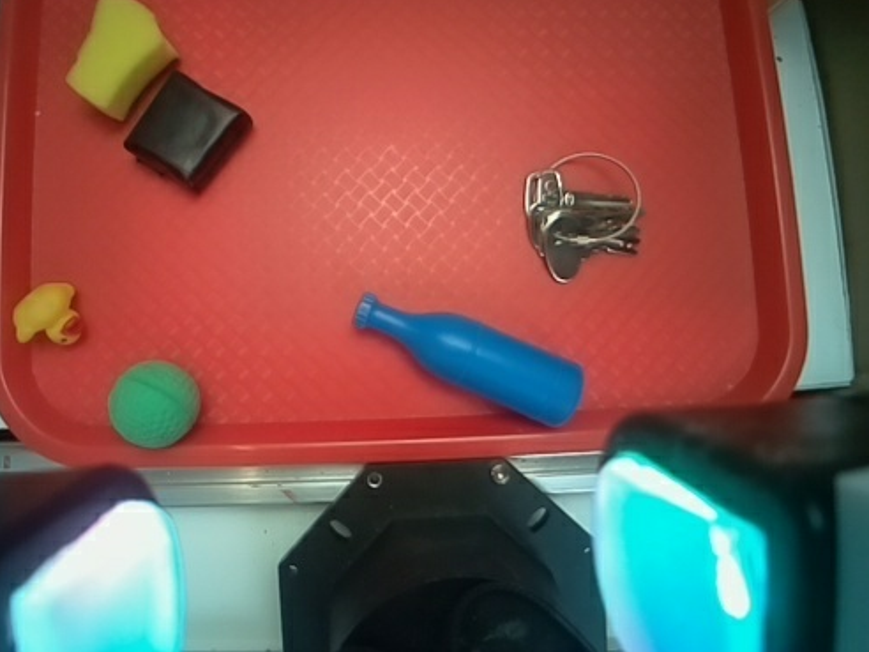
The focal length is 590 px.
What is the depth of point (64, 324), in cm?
28.1
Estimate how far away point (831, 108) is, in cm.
31.1
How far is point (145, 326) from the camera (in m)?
0.293
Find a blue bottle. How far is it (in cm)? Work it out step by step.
Pixel: (468, 356)
Opposite edges: (358, 310), (578, 401)
Size in the image = √((578 − 358)² + (401 − 310)²) = 238 px
True size ≈ 11.2 cm
Depth = focal length × true size ÷ size in the image = 590 × 11.2 ÷ 238 = 27.8 cm
